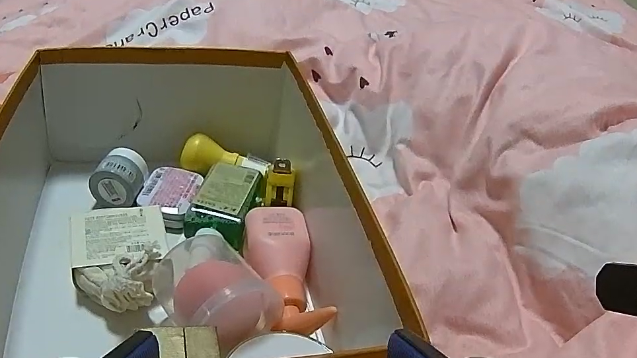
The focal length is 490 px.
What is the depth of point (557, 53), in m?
0.412
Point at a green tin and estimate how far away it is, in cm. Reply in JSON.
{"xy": [228, 193], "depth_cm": 37.3}
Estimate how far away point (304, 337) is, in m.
0.281
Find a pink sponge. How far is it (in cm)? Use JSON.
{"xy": [213, 286], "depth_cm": 27.5}
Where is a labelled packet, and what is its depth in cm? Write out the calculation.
Position in the image: (115, 234)
Edges: (69, 243), (165, 226)
Size in pixels = sqrt((165 - 69)**2 + (243 - 226)**2) = 97 px
Actual size ~ 6.8 cm
Depth = focal length * actual size / size in pixels = 490 * 6.8 / 97 = 34.4 cm
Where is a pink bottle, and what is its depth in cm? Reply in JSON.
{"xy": [277, 237], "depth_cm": 32.5}
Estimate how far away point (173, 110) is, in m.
0.406
